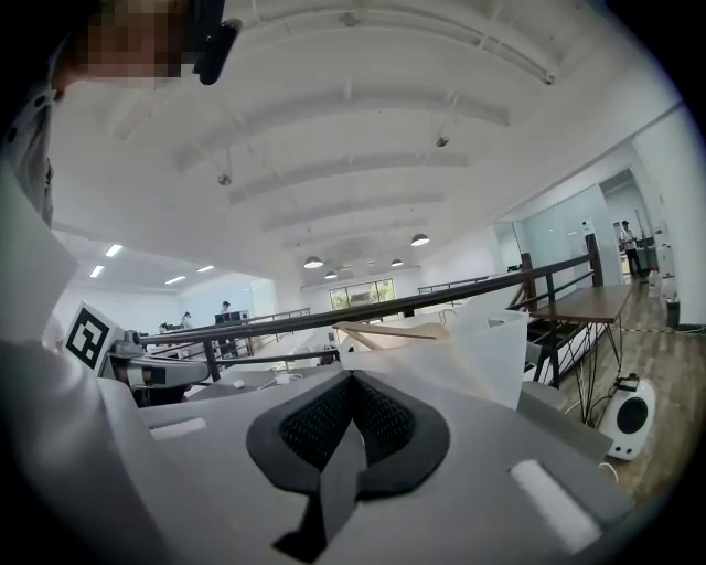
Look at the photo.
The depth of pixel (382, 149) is 271 cm.
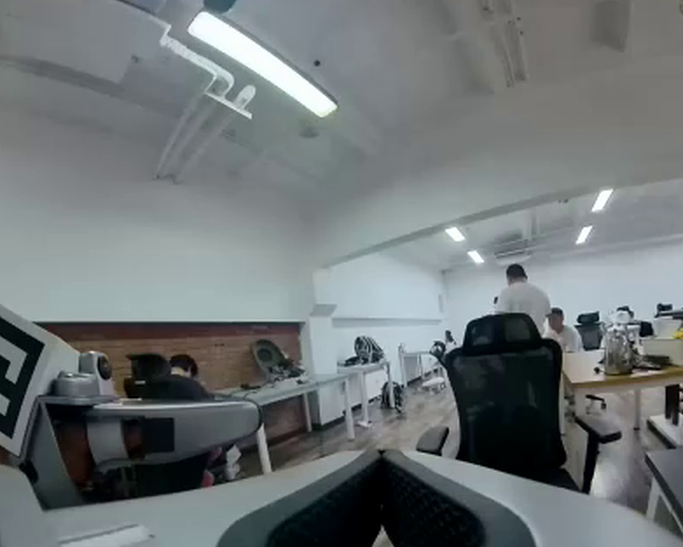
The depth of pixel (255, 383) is 257 cm.
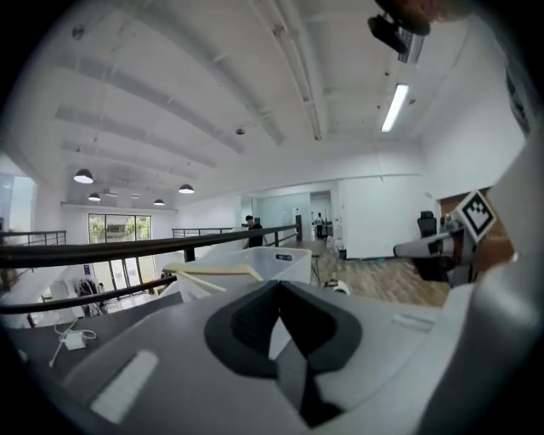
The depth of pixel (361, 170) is 301 cm.
